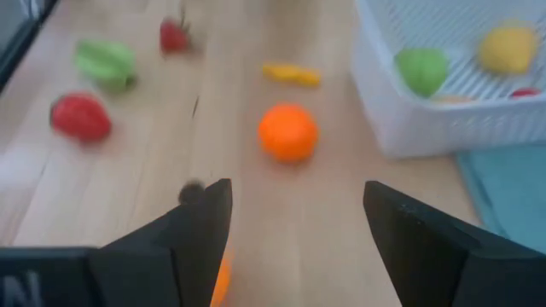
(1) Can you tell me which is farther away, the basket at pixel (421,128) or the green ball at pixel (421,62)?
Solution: The green ball is the farther one.
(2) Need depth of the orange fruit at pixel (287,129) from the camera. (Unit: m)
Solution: Depth: 0.232 meters.
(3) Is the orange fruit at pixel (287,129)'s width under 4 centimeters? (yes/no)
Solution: no
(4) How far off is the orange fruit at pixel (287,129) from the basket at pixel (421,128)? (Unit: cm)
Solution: It comes to 10.2 centimeters.
